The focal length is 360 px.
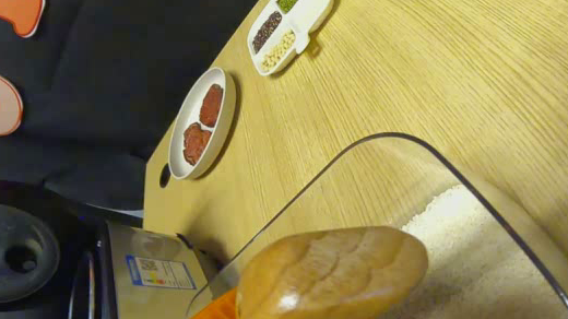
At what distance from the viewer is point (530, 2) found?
185mm

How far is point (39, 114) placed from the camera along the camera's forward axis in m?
0.74

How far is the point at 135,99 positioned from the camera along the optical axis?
78.5 cm

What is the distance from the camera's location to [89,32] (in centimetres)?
60.0

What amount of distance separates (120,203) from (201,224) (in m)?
0.78

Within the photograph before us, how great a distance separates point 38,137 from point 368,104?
0.93 meters

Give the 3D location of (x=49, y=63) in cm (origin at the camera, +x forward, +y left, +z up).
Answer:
(63.2, 52.7, 23.1)

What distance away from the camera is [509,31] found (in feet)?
0.66

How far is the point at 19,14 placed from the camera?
50.7cm

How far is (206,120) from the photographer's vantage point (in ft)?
1.92

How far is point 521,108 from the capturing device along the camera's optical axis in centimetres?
18.7

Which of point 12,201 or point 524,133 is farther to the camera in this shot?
point 12,201

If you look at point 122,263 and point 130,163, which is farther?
point 130,163

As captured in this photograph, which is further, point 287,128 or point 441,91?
point 287,128

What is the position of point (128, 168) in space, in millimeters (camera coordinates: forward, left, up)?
(1074, 509, -43)

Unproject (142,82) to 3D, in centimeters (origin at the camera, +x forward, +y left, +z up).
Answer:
(74.6, 32.7, 19.7)

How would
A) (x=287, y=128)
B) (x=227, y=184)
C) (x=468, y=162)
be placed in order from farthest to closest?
1. (x=227, y=184)
2. (x=287, y=128)
3. (x=468, y=162)

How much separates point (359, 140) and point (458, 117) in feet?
0.31

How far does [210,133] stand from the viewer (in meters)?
0.56

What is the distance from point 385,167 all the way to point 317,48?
0.21 meters

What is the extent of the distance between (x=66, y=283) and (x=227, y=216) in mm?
242

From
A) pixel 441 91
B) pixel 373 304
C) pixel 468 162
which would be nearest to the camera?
pixel 373 304

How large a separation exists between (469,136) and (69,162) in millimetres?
1090
